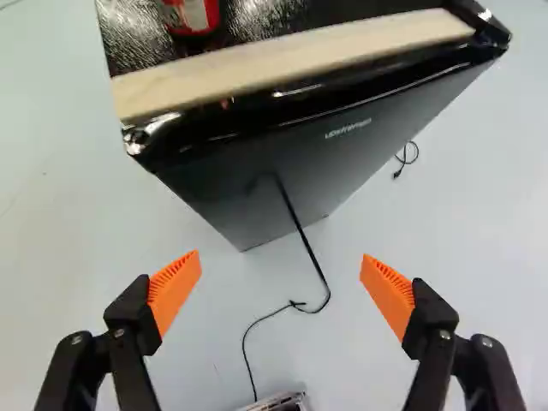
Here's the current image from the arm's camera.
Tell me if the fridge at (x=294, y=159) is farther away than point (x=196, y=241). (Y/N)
N

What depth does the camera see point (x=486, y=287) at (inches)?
around 39.4 in

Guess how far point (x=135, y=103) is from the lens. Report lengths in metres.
around 0.191 m

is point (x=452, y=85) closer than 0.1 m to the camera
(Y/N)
N

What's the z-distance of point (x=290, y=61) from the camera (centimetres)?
around 21.8 cm

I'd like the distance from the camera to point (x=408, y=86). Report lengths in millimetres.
around 249 mm

